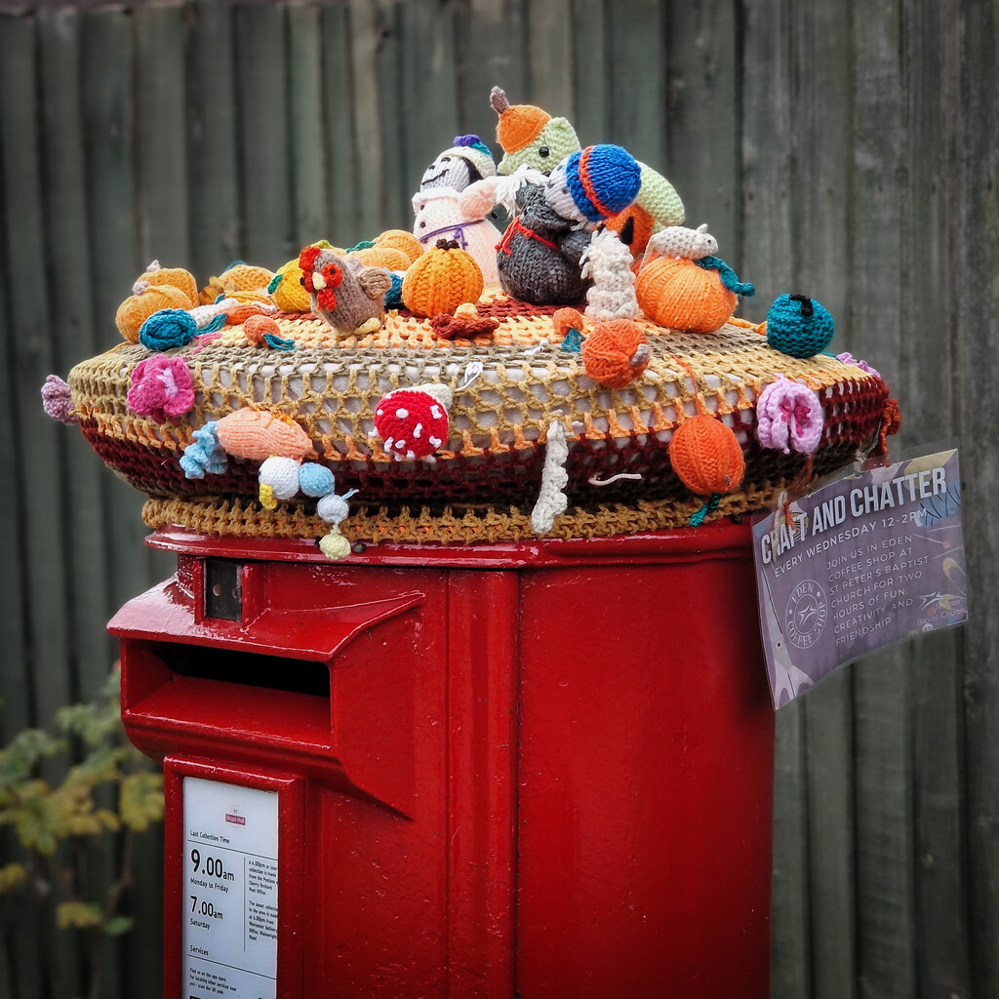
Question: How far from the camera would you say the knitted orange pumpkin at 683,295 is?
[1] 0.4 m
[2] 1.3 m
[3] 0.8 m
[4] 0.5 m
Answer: 2

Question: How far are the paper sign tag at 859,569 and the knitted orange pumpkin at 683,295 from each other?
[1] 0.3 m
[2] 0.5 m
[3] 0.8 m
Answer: 1

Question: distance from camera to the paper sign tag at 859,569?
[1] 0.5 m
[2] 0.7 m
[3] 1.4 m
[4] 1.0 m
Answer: 3

